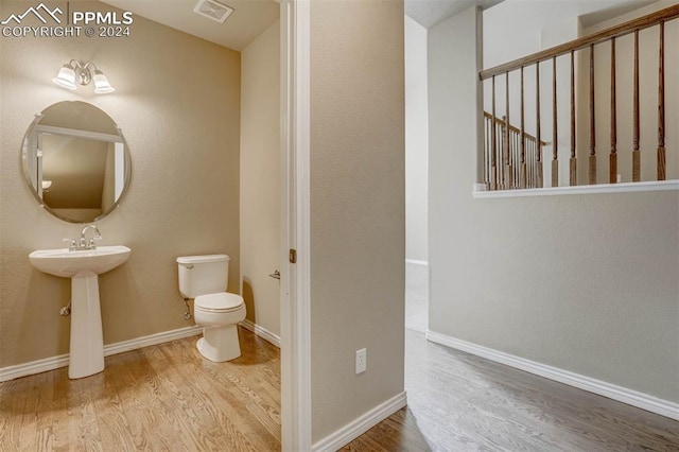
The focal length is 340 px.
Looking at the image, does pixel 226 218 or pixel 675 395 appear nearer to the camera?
pixel 675 395

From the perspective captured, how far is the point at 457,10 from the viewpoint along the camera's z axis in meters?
2.66

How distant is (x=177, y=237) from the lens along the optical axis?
289 centimetres

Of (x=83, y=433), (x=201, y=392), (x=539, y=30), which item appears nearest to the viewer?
(x=83, y=433)

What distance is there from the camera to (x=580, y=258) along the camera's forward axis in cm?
206

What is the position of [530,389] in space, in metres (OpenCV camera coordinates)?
(1.16, 0.99, 2.04)

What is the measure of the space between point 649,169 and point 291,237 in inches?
154

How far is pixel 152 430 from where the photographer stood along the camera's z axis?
1.66 meters

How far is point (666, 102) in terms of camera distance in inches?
129

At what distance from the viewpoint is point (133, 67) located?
2.64 m

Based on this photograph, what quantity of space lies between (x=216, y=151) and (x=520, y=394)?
299cm

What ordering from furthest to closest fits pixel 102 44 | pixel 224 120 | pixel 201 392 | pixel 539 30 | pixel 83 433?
pixel 539 30 > pixel 224 120 > pixel 102 44 > pixel 201 392 > pixel 83 433

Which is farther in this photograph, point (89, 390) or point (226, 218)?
point (226, 218)

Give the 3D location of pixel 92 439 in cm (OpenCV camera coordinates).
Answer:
(-117, 101, 160)

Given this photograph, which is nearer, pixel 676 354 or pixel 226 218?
pixel 676 354

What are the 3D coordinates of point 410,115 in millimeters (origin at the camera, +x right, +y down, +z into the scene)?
(1273, -2000, 6074)

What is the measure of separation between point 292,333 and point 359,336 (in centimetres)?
39

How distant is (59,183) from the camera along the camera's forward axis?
2389 mm

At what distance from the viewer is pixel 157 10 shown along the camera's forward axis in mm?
2578

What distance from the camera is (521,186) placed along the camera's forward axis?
8.37ft

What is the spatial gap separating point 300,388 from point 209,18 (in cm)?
279

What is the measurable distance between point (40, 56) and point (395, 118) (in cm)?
242

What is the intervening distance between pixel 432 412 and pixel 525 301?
1.04 meters
